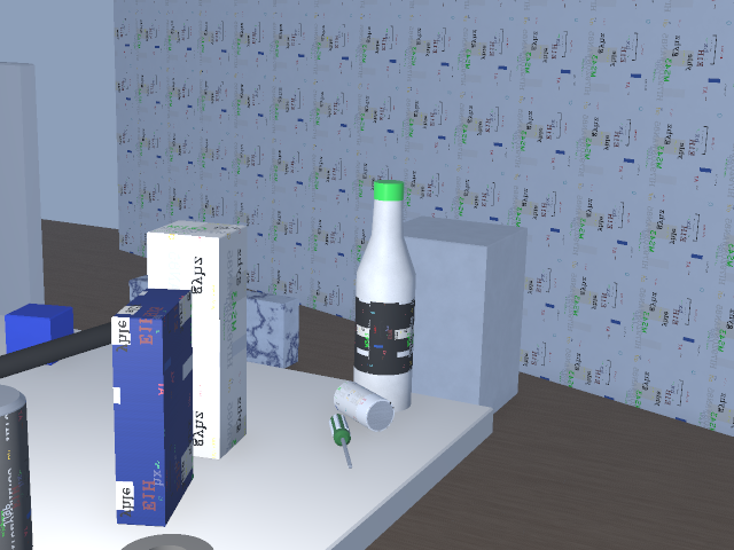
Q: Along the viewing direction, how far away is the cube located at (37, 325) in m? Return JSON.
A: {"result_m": 1.202}
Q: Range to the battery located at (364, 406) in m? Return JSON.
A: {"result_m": 1.034}
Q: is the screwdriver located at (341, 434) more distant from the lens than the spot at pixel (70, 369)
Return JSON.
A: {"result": false}
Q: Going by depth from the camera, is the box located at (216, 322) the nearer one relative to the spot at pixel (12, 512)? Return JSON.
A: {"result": false}
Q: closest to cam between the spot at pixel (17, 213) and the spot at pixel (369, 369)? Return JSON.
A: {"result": "spot at pixel (369, 369)"}
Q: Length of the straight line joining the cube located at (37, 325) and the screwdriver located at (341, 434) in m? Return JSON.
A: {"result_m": 0.411}
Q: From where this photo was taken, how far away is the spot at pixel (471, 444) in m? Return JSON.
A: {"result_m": 1.069}
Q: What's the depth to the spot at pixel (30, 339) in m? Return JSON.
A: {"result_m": 1.207}
